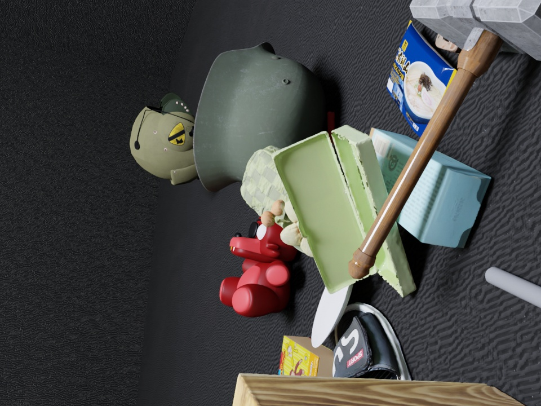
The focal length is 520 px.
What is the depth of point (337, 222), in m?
0.503
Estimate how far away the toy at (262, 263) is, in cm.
87.7
